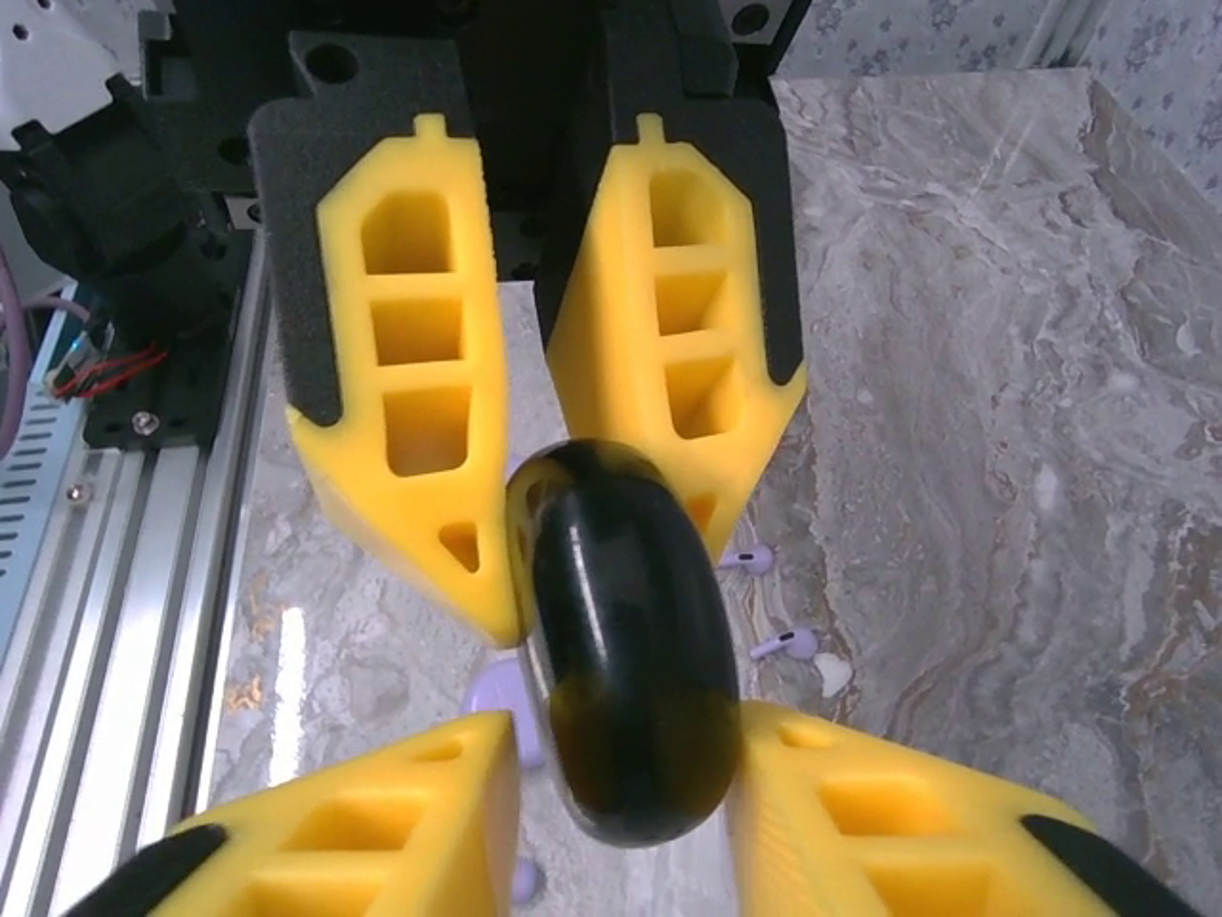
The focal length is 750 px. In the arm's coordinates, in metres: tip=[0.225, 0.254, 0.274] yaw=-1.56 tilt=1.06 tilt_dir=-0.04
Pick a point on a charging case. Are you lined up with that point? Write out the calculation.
Charging case: pixel (621, 640)
Where the gripper would land if it went straight down: (621, 741)
Gap right in the image ≈ -0.002 m
Gap up in the image ≈ 0.003 m
Image right, in the arm's axes = (cos(yaw), sin(yaw)) = (cos(-1.56), sin(-1.56)) = (0.011, -1.000)
Image up, in the arm's axes = (-sin(yaw), cos(yaw)) = (1.000, 0.011)
Move = gap right · image right + gap up · image up = -0.002 · (0.011, -1.000) + 0.003 · (1.000, 0.011) = (0.003, 0.002) m
New position = tip + move = (0.225, 0.254) + (0.003, 0.002) = (0.228, 0.256) m
Length of the move = √(0.003² + 0.002²) = 0.004 m
Lined up (within 0.02 m)? 0.004 < 0.02, so yes
